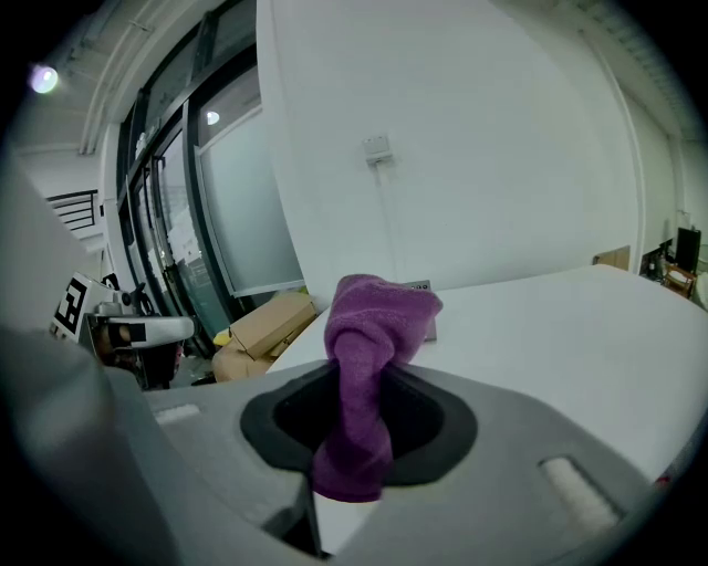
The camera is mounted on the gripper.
### Who is nearer to the camera, the cloth at (x=370, y=365) or point (x=210, y=329)? Answer in a sentence.
It looks like the cloth at (x=370, y=365) is nearer.

### How far apart, point to point, are the cloth at (x=370, y=365) and point (x=257, y=287)? Answer in a sentence.
That's roughly 132.9 cm.

### Depth of point (x=257, y=213) from the viewer? Tell me briefly.
Approximately 97.2 cm.

### I'm trying to figure out if point (x=257, y=287) or point (x=355, y=156) is closer to the camera. Which? Answer in a sentence.
Point (x=355, y=156) is the nearer one.

### ok so point (x=378, y=315) and point (x=264, y=283), which one is further away from the camera in this shot
Answer in a sentence.
Point (x=264, y=283) is the farther one.

